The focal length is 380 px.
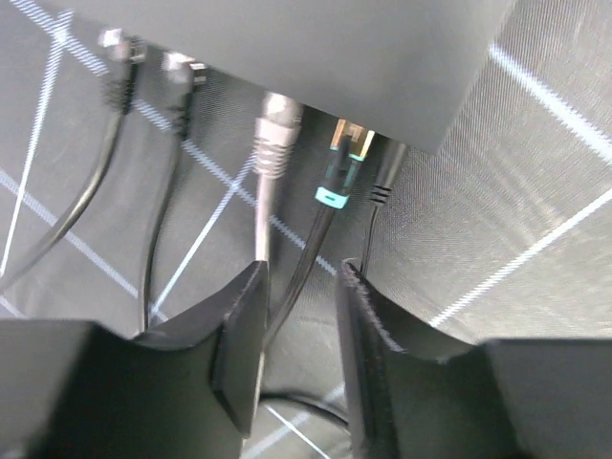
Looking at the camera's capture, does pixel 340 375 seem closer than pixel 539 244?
No

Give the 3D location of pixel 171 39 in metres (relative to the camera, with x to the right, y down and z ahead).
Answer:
(-0.049, -0.068, 0.134)

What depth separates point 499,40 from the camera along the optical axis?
4.78 inches

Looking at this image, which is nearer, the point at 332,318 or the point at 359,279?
the point at 359,279

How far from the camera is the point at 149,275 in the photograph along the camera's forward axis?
0.711ft

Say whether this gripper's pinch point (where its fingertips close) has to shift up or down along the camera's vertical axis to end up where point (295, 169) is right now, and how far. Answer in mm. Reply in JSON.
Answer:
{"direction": "up", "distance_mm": 44}

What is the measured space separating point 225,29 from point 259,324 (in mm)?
102

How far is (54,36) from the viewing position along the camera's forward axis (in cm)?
17.7

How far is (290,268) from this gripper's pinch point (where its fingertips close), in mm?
34

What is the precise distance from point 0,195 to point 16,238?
3.0 cm

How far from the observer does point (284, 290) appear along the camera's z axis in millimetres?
189

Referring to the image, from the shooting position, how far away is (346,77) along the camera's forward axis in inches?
4.65

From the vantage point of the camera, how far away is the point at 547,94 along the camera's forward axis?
12.3 centimetres

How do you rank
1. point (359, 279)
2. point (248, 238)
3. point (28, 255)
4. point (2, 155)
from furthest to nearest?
point (28, 255) > point (2, 155) > point (248, 238) > point (359, 279)

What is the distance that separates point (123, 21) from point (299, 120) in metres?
0.074

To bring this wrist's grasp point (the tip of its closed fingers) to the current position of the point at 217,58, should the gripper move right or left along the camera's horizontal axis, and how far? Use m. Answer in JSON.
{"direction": "left", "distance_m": 0.029}

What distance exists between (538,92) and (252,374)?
0.431 ft

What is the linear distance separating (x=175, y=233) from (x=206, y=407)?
14.5 centimetres

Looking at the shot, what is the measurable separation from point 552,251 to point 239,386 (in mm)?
123

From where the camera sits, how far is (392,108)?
0.117 meters

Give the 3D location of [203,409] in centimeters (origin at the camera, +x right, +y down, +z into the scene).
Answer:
(-1.8, 3.2, 6.5)

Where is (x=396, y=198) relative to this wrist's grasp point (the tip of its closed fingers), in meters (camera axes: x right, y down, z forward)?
(0.039, -0.030, 0.003)

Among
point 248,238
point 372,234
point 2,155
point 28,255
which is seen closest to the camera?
point 372,234

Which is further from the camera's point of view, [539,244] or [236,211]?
[236,211]

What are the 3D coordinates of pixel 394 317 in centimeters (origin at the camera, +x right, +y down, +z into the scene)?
(2.1, 2.2, 9.1)

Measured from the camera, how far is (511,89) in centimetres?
12.5

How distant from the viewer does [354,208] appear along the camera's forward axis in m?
0.160
